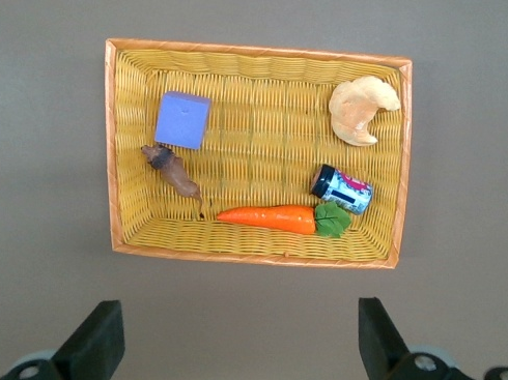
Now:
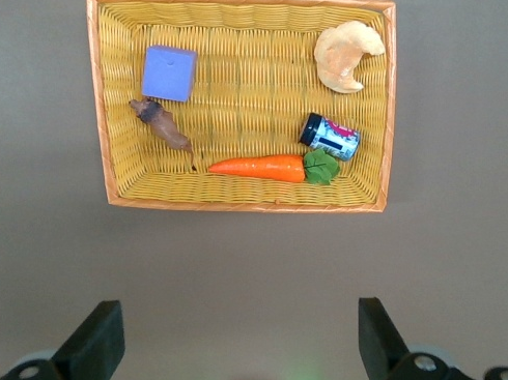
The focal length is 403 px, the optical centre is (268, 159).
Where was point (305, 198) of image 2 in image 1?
[315, 251]
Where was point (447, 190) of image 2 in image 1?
[459, 246]
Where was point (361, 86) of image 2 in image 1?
[375, 140]
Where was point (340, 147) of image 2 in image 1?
[353, 200]
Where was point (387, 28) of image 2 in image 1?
[402, 84]
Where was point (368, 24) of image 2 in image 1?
[384, 79]
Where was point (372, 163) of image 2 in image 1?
[385, 217]
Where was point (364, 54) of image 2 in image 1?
[379, 109]
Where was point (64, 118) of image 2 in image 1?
[72, 159]
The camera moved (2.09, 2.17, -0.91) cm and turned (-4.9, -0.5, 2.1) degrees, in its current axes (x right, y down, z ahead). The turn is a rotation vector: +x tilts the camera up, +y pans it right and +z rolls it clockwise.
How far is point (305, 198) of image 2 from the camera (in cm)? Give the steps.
In image 1: (315, 251)
Lens distortion: small
Corrected for the turn = (315, 251) rotated by (4.9, 0.5, -2.1) degrees = (320, 214)
Parallax in y = 214 - 198 = 16 px
Pixels from centre = 214 - 159 = 55 px
Depth = (focal length * move down - pixels from centre * move ahead) / parallax = (403 * 2.17 - 55 * (-0.91)) / 16 = (874.51 - (-50.05)) / 16 = 924.56 / 16 = 57.8 cm
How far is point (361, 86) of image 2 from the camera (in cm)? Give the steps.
In image 1: (375, 140)
Lens distortion: small
Corrected for the turn = (375, 140) rotated by (4.9, 0.5, -2.1) degrees = (378, 101)
Parallax in x = 378 - 361 = 17 px
Pixels from centre = 378 - 268 = 110 px
Depth = (focal length * move right - pixels from centre * move ahead) / parallax = (403 * 2.09 - 110 * (-0.91)) / 17 = (842.27 - (-100.1)) / 17 = 942.37 / 17 = 55.4 cm
